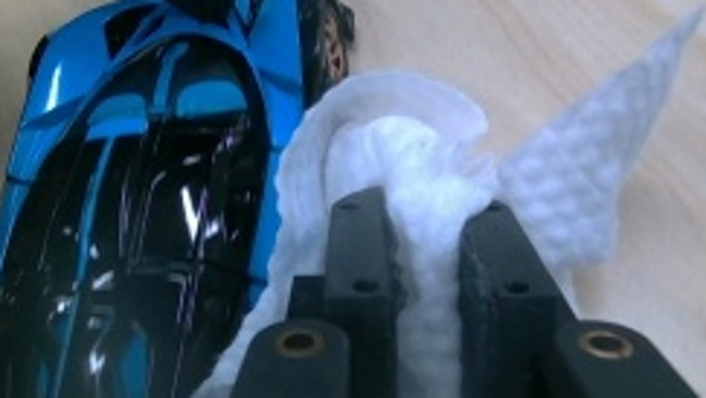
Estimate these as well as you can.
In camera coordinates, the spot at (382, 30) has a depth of 15 centimetres.
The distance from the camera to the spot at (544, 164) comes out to 9 centimetres.
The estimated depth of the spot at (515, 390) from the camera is 7 centimetres.
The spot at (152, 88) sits 12 centimetres from the camera.
